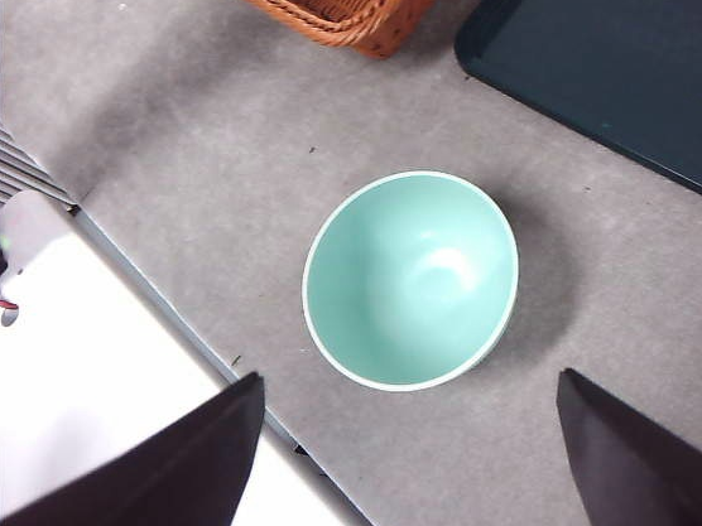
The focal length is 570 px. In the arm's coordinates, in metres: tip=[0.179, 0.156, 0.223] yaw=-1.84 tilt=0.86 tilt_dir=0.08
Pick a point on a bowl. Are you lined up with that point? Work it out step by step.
Bowl: pixel (410, 280)
Where the gripper would land, going straight down: (553, 459)
Gap right in the image ≈ -0.073 m
Gap up in the image ≈ 0.104 m
Image right, in the arm's axes = (cos(yaw), sin(yaw)) = (cos(-1.84), sin(-1.84)) = (-0.266, -0.964)
Image up, in the arm's axes = (-sin(yaw), cos(yaw)) = (0.964, -0.266)
Move = gap right × image right + gap up × image up = -0.073 × (-0.266, -0.964) + 0.104 × (0.964, -0.266) = (0.120, 0.043) m
Goal = tip + move = (0.179, 0.156) + (0.120, 0.043) = (0.299, 0.199) m
Distance to move = √(0.120² + 0.043²) = 0.127 m
Lined up (within 0.02 m)? 0.127 ≥ 0.02, so no
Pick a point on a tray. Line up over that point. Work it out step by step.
Tray: pixel (654, 67)
Where the gripper would land, going straight down: (553, 459)
Gap right in the image ≈ 0.083 m
Gap up in the image ≈ 0.220 m
Image right, in the arm's axes = (cos(yaw), sin(yaw)) = (cos(-1.84), sin(-1.84)) = (-0.266, -0.964)
Image up, in the arm's axes = (-sin(yaw), cos(yaw)) = (0.964, -0.266)
Move = gap right × image right + gap up × image up = 0.083 × (-0.266, -0.964) + 0.220 × (0.964, -0.266) = (0.190, -0.139) m
Goal = tip + move = (0.179, 0.156) + (0.190, -0.139) = (0.369, 0.017) m
Distance to move = √(0.190² + (-0.139)²) = 0.235 m
Already lined up (within 0.02 m)? 0.235 ≥ 0.02, so no
